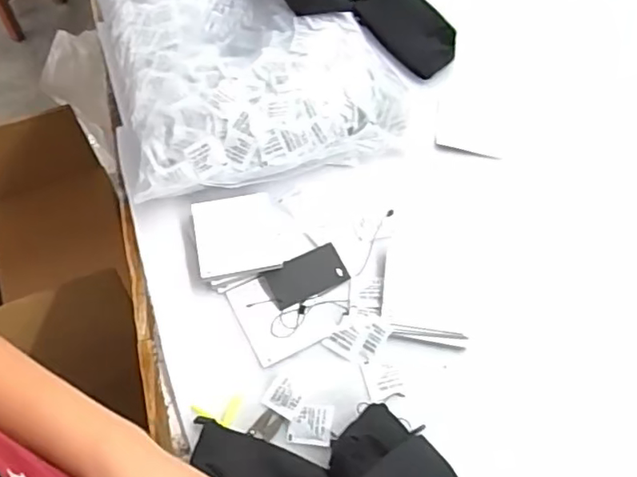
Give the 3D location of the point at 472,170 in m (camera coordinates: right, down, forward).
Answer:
(0.209, -0.093, 0.779)

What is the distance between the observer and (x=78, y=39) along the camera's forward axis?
4.161 ft

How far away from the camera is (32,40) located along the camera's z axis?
2020 millimetres

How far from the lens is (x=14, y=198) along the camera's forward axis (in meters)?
1.181

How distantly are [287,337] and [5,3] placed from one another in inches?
76.09

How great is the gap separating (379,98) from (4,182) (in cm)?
82.7

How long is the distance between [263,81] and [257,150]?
0.291 feet

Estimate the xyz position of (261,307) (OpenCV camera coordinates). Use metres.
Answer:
(-0.063, 0.077, 0.635)

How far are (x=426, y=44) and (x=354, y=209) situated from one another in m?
0.301

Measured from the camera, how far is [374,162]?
0.738m

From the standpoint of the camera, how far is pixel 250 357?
0.608 metres

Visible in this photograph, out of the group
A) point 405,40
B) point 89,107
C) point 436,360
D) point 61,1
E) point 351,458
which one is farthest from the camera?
point 61,1

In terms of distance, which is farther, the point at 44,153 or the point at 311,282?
the point at 44,153

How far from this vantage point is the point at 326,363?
1.984 ft

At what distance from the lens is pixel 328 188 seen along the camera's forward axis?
28.54 inches

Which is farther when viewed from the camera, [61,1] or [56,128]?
[61,1]

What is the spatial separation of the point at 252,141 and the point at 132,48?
0.702 feet

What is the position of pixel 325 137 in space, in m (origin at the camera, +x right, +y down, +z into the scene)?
(0.008, -0.126, 0.715)

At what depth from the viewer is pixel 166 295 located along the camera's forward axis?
25.67 inches

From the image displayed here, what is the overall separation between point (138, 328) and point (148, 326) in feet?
0.035

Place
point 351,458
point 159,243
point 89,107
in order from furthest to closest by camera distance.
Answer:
point 89,107
point 159,243
point 351,458

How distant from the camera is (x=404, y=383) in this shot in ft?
1.951

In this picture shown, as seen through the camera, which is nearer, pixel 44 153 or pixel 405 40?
pixel 405 40
